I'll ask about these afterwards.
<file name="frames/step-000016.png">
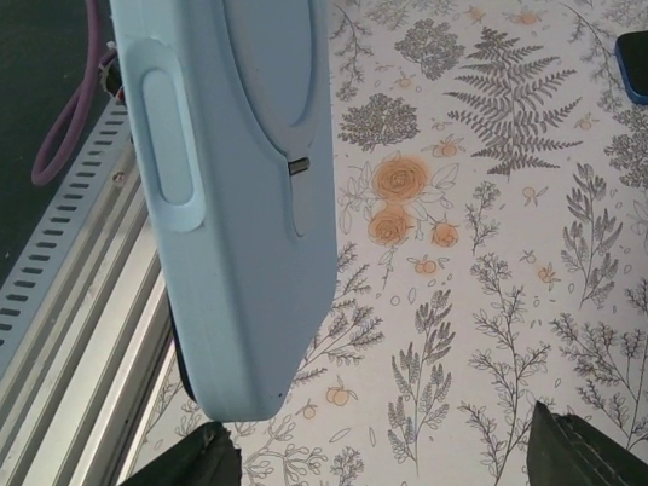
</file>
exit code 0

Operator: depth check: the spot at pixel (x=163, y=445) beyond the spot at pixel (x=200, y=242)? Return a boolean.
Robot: True
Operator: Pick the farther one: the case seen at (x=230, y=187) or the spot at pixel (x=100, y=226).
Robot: spot at pixel (x=100, y=226)
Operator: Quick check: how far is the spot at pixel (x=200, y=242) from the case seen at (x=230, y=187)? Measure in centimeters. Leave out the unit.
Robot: 1.0
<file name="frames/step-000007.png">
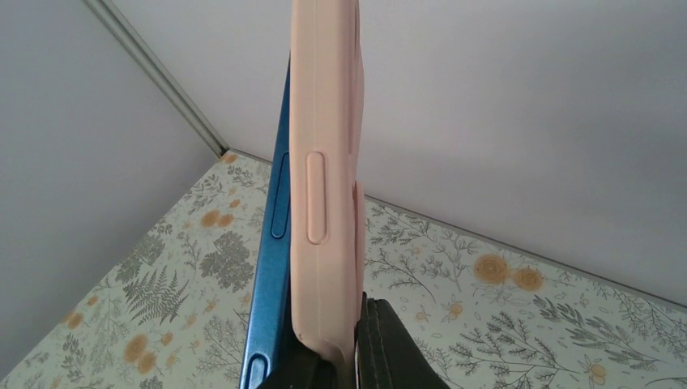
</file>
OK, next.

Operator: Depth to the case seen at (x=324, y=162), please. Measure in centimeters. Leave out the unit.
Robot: 6.7
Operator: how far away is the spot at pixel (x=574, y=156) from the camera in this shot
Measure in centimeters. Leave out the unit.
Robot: 27.4
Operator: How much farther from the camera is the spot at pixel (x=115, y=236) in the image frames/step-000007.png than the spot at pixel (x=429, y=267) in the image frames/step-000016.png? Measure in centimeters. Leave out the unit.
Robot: 37.2
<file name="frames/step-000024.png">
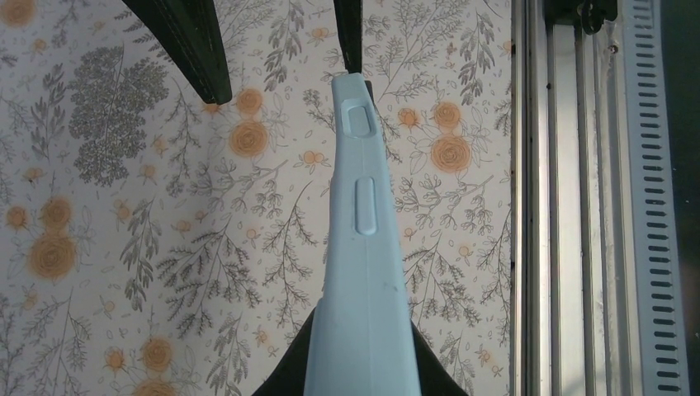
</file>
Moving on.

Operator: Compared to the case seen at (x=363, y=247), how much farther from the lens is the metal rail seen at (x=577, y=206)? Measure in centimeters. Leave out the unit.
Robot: 27.8
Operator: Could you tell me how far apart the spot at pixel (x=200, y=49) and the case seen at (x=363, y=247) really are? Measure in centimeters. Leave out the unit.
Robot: 11.6
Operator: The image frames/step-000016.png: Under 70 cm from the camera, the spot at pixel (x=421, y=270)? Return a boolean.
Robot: True
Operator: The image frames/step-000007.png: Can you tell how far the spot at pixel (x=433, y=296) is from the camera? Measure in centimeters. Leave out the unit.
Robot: 42.0
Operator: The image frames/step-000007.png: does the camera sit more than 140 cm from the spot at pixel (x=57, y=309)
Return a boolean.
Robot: False
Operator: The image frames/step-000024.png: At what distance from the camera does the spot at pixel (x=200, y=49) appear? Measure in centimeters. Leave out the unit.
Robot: 13.7
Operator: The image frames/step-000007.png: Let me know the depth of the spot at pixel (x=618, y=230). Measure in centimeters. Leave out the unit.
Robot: 30.7
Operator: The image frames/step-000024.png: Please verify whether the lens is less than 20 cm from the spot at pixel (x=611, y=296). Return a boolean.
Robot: False
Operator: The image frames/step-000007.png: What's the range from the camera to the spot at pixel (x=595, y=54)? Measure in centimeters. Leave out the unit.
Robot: 20.9
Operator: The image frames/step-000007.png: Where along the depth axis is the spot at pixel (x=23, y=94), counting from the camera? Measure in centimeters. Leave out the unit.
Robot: 54.4
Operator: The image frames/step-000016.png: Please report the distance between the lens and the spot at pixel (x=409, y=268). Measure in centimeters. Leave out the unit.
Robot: 33.6
